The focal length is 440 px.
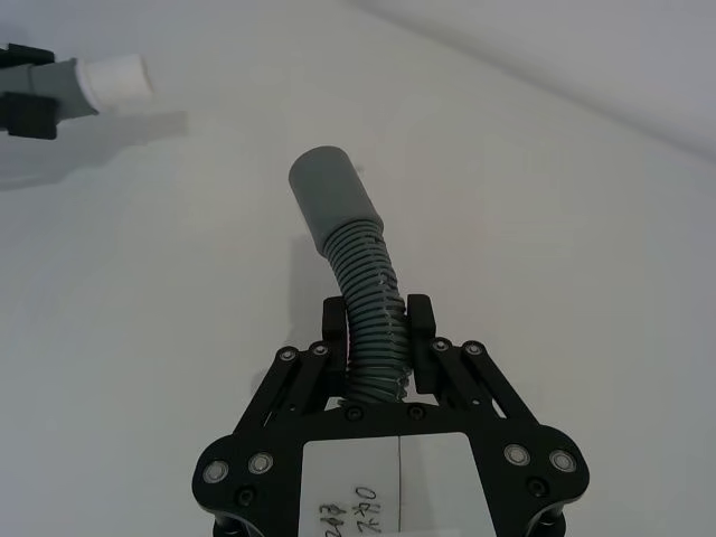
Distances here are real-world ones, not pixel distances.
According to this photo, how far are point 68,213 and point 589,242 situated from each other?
0.25 metres

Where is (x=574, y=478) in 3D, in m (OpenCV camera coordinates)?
(0.049, 0.048, 0.100)

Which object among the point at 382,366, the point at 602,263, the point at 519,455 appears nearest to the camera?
the point at 519,455

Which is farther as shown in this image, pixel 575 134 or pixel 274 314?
pixel 575 134

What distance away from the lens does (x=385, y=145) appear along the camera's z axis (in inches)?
9.09

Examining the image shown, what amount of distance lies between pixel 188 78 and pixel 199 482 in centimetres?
22.5

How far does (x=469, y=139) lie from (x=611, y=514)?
0.18 meters

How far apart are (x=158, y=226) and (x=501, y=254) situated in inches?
6.30

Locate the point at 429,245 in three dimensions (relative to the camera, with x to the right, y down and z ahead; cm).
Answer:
(3.2, -1.1, 20.4)

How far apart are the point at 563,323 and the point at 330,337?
103mm

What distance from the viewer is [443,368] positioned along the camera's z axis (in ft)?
0.47

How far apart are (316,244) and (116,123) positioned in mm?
145

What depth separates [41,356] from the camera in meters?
0.18

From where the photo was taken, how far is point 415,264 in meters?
0.20

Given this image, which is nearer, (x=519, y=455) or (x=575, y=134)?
(x=519, y=455)

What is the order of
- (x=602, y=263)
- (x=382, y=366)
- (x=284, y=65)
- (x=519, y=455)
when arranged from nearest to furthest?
1. (x=519, y=455)
2. (x=382, y=366)
3. (x=602, y=263)
4. (x=284, y=65)

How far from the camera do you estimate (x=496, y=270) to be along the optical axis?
19.9cm

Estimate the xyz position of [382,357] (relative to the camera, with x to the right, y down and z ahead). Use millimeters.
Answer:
(8, 31, 153)

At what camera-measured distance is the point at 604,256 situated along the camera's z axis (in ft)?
0.67

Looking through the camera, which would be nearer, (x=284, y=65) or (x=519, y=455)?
(x=519, y=455)

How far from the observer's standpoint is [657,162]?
23.1cm

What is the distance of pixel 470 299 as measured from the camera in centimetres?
19.2

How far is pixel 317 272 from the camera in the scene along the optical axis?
0.20 m
